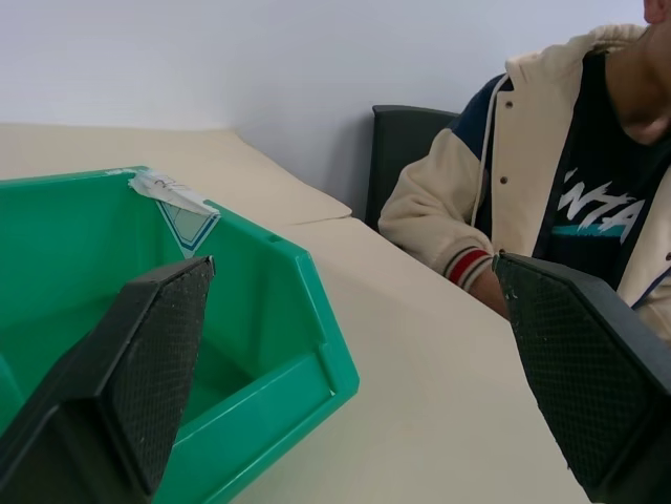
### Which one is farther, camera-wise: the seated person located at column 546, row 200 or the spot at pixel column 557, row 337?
the seated person located at column 546, row 200

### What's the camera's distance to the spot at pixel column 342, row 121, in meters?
0.880 meters

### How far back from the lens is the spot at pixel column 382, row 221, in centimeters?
64.6 centimeters

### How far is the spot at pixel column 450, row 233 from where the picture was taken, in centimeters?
56.0 centimeters

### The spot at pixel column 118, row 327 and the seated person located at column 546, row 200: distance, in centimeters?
58.4 centimeters

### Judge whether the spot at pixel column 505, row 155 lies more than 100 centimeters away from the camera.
no

